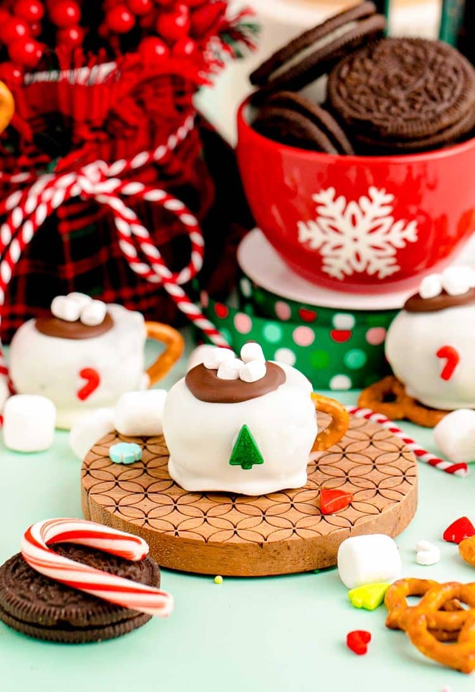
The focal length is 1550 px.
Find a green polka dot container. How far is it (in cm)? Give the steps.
Location: (307, 336)
Opposite edges: (203, 304), (386, 361)
Size in the image = √((386 - 203)² + (361 - 304)²) = 192 px
Real size ≈ 6.4 cm
Depth = focal length × real size / size in the image = 1550 × 6.4 / 192 = 51.7 cm
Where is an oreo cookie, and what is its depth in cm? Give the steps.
Location: (301, 125)
Opposite edges: (260, 109), (351, 147)
Size in the image = √((351 - 260)² + (147 - 109)²) = 99 px
Real size ≈ 3.2 cm
Depth = focal length × real size / size in the image = 1550 × 3.2 / 99 = 50.1 cm
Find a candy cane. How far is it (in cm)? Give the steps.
Location: (90, 574)
Opposite edges: (27, 530), (172, 603)
Size in the image = √((172 - 27)² + (603 - 530)²) = 162 px
Real size ≈ 4.2 cm
Depth = focal length × real size / size in the image = 1550 × 4.2 / 162 = 40.2 cm
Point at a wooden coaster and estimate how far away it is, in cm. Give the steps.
Location: (259, 517)
Opposite edges: (84, 514), (417, 497)
Size in the image = √((417 - 84)² + (514 - 497)²) = 333 px
Real size ≈ 9.2 cm
Depth = focal length × real size / size in the image = 1550 × 9.2 / 333 = 42.8 cm
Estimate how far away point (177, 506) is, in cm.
42.9
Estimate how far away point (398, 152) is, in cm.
49.4
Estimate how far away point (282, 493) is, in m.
0.43
